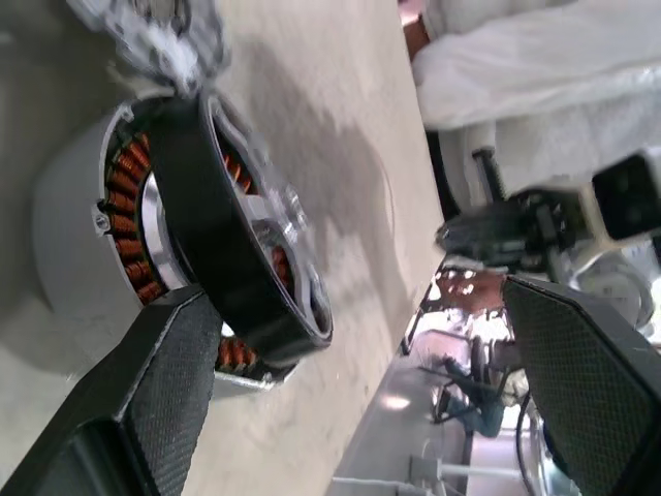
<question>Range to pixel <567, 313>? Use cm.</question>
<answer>about 7.6 centimeters</answer>
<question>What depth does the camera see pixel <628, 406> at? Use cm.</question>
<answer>about 6.0 centimeters</answer>
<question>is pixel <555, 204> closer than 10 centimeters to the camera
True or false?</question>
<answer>false</answer>
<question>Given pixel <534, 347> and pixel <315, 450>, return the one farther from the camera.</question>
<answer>pixel <315, 450></answer>
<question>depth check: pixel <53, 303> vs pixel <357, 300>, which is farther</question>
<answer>pixel <357, 300></answer>
